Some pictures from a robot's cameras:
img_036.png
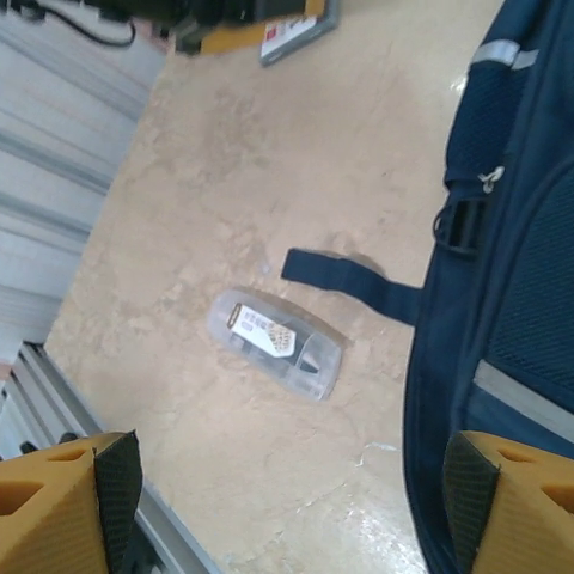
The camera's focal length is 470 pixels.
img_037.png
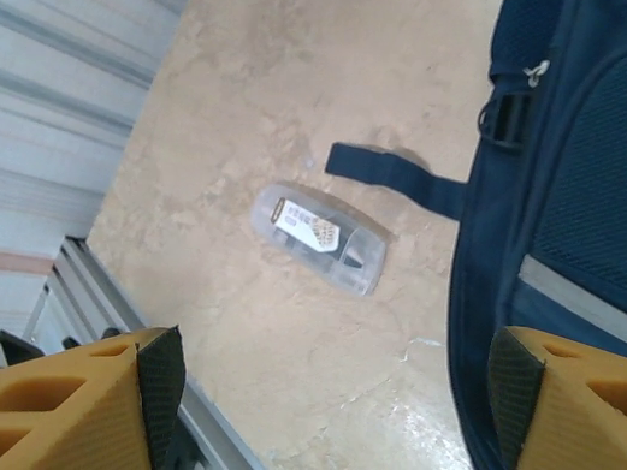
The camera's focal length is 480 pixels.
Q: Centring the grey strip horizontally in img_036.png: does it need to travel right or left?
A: left
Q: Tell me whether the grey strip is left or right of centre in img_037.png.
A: right
